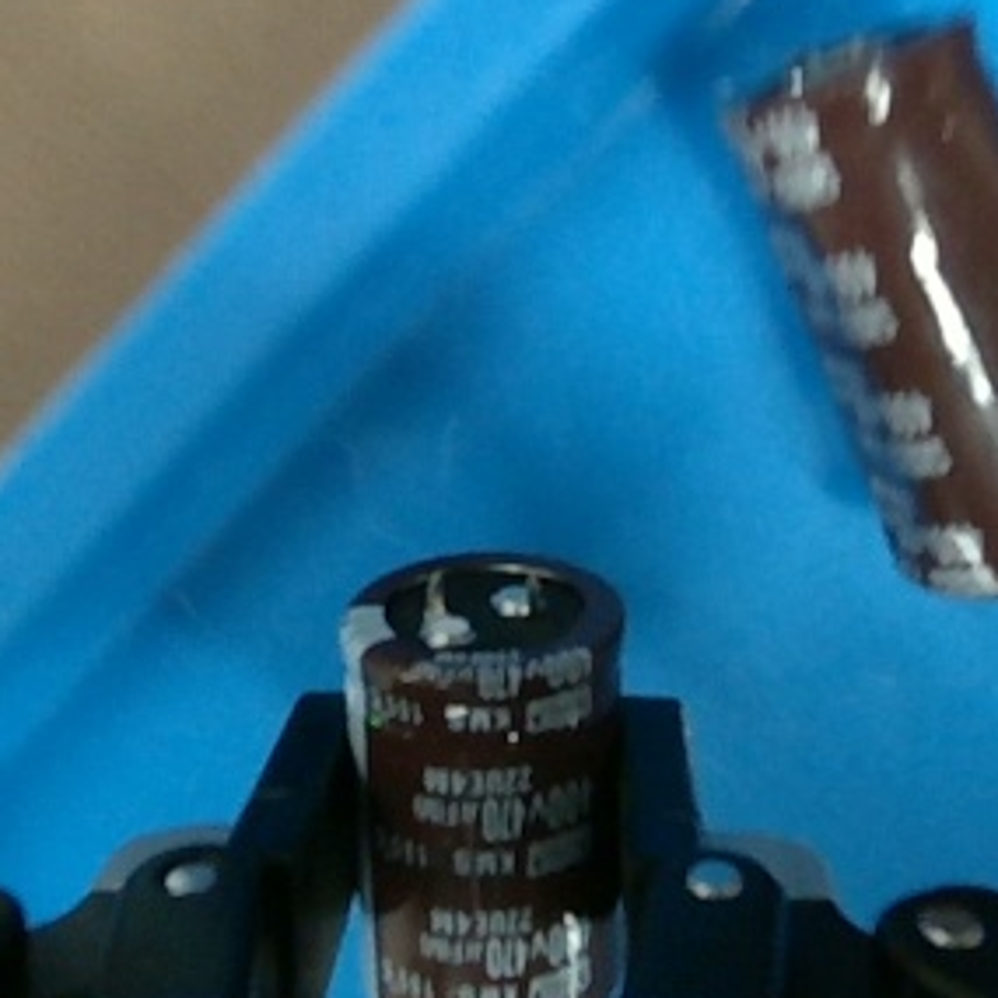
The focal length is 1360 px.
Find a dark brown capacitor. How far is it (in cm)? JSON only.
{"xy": [488, 859], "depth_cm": 13.6}
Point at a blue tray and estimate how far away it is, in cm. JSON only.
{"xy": [141, 470], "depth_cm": 14.7}
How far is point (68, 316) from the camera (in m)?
0.178
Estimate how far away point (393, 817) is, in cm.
13.8
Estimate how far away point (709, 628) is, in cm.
18.1
